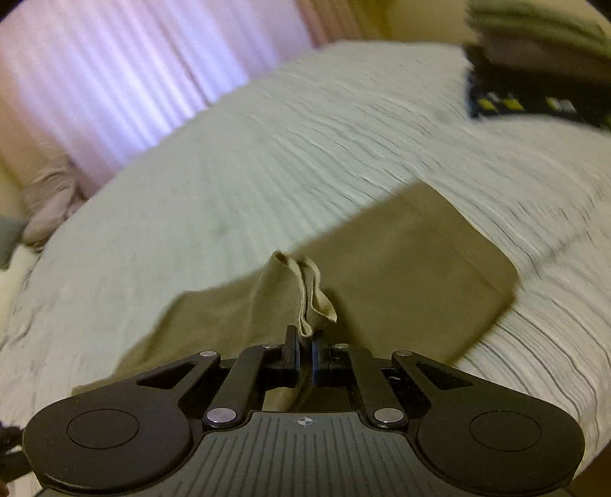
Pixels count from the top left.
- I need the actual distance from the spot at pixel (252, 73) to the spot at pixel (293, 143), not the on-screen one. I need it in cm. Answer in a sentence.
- The spot at pixel (252, 73) and the spot at pixel (293, 143) sit about 138.4 cm from each other.
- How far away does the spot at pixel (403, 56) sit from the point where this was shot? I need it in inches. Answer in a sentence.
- The distance between the lens and the spot at pixel (403, 56) is 26.9 in.
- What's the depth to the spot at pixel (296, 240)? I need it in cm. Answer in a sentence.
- In this image, the depth of the spot at pixel (296, 240) is roughly 34.3 cm.
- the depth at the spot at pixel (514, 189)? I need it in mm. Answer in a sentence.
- In camera coordinates, the spot at pixel (514, 189) has a depth of 252 mm.
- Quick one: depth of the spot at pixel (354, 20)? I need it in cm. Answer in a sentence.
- The spot at pixel (354, 20) has a depth from the camera of 140.2 cm.
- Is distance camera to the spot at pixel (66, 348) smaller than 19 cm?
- nope
